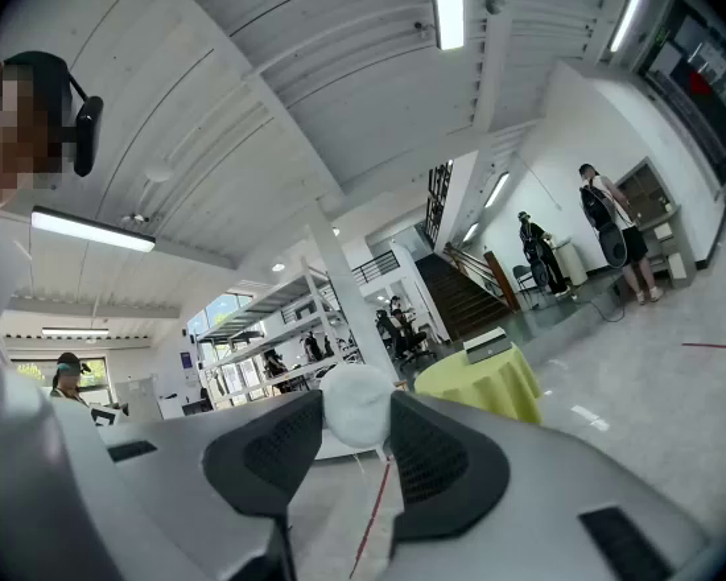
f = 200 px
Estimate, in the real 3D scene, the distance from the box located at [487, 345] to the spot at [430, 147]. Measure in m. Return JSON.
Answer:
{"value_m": 2.41}
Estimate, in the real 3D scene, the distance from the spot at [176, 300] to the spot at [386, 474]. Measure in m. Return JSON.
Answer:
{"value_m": 4.10}
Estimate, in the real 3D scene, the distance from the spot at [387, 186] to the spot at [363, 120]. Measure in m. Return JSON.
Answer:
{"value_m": 0.86}
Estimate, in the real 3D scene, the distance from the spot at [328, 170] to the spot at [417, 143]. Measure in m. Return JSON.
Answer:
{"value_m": 1.20}
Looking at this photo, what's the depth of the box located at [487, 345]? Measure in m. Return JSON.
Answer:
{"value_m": 0.92}
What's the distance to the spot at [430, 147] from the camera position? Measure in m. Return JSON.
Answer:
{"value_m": 2.12}
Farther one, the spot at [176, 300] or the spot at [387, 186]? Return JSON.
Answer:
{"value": "spot at [176, 300]"}
